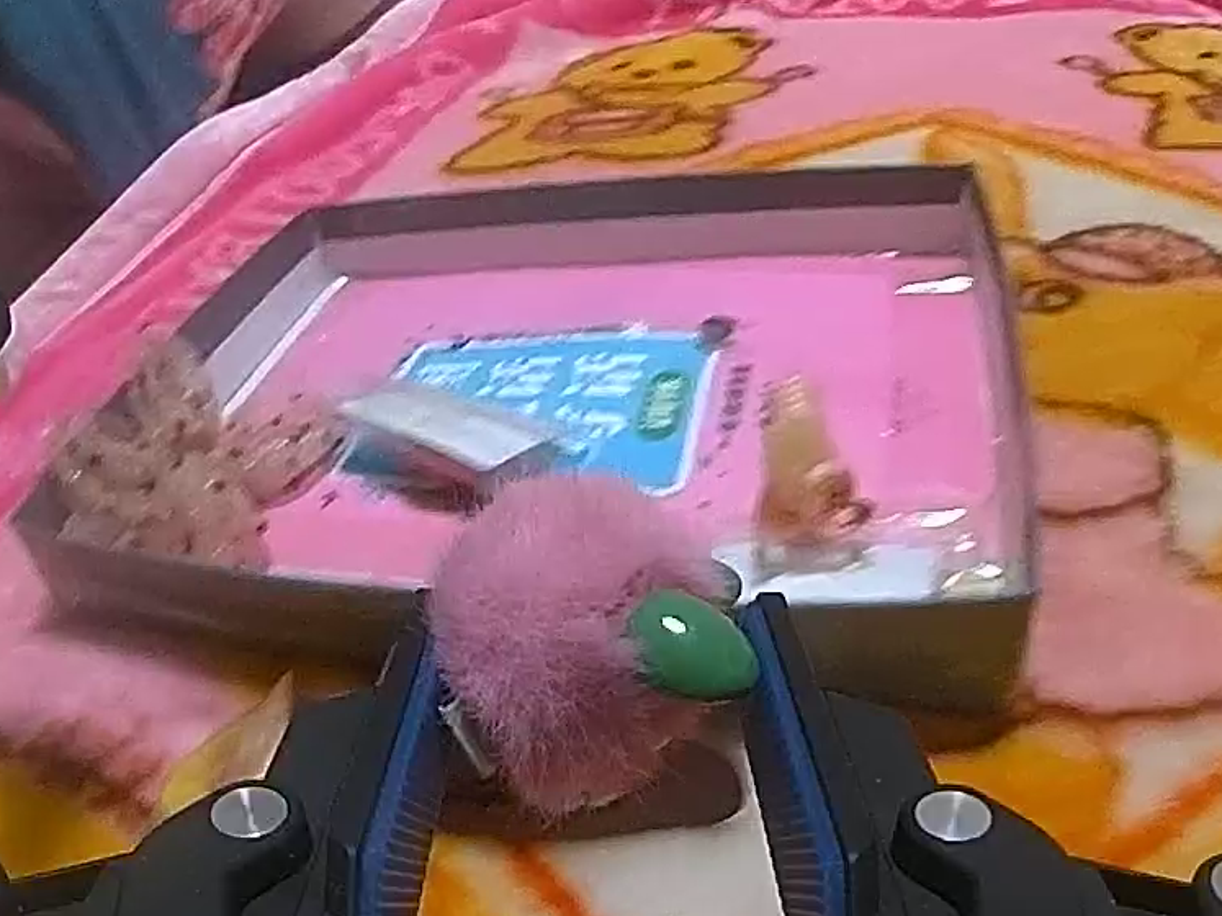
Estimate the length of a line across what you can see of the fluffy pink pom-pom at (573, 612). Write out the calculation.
Actual size: about 4.0 cm
Edges: (503, 491), (660, 761)
Size in the image = sqrt((660 - 503)^2 + (761 - 491)^2) = 312 px
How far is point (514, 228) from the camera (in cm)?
43.6
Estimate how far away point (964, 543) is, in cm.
25.0
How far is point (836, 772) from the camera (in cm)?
8.7
